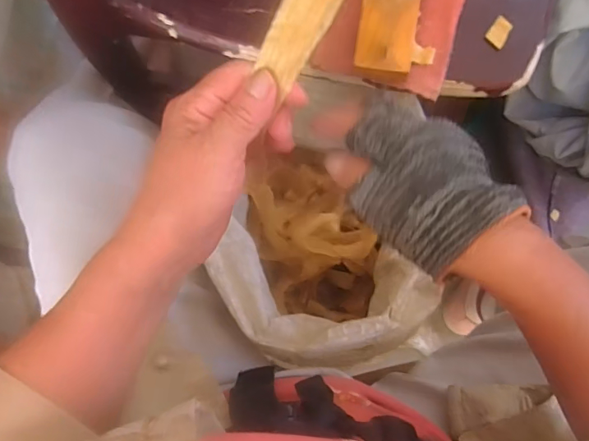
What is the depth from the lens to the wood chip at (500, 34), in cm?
39.7
